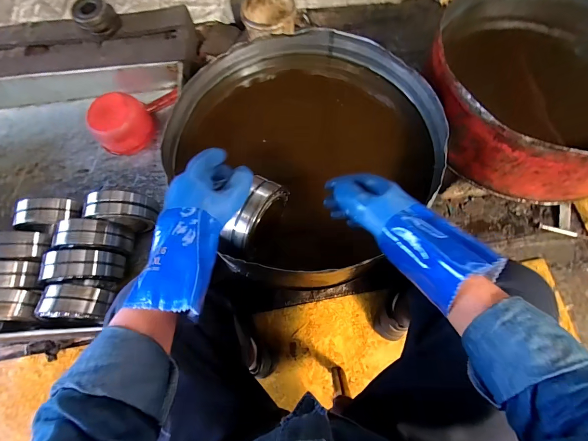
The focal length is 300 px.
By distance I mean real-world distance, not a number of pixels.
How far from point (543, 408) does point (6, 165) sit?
1.199m

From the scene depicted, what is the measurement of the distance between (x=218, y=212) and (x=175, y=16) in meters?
0.959

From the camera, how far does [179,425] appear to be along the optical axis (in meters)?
0.370

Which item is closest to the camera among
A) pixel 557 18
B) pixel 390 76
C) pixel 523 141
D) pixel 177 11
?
pixel 523 141

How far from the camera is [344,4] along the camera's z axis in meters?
1.104

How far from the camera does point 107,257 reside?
2.230ft

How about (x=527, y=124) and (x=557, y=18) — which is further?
(x=527, y=124)

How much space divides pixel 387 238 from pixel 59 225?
0.676 metres

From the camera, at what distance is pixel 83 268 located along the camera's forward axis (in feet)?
2.148

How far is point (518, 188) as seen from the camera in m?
0.686

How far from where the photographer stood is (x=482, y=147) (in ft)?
2.107

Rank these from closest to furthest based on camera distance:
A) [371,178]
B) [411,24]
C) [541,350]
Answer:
[541,350] < [371,178] < [411,24]

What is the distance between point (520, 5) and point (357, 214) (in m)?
0.797

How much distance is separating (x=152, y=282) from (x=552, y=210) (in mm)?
1020

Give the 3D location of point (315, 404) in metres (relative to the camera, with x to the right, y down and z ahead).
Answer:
(0.031, 0.262, 0.433)

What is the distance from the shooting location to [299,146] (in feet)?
2.375

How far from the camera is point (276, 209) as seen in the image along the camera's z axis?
0.665 meters

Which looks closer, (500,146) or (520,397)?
(520,397)

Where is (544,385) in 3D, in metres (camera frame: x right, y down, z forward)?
(0.219, 0.145, 0.265)

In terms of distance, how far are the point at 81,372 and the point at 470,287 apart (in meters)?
0.380

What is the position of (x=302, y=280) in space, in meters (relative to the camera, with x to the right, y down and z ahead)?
(0.018, 0.131, 0.666)

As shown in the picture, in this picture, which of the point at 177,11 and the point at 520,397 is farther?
the point at 177,11

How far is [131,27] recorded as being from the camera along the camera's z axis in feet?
3.246
